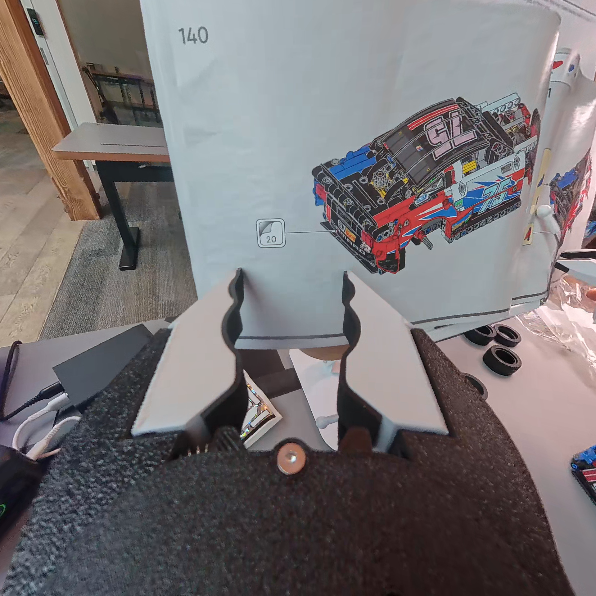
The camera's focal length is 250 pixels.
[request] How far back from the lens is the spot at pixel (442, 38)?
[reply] 5.2 inches
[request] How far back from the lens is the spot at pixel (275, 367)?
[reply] 13.7 inches
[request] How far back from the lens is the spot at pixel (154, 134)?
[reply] 57.9 inches
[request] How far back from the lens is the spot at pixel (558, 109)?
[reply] 7.3 inches
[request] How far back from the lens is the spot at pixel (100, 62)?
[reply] 98.7 inches
